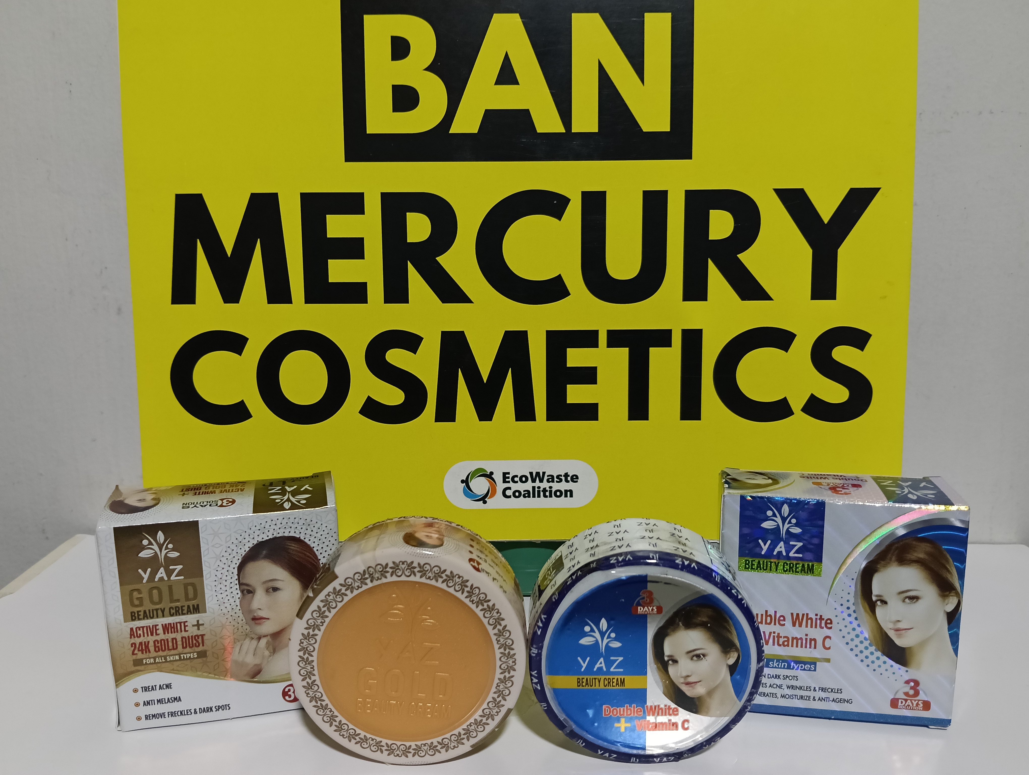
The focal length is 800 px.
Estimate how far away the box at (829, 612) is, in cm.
25.3
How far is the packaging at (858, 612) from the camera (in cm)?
25.3
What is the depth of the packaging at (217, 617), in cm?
26.0
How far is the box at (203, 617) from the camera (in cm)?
26.0
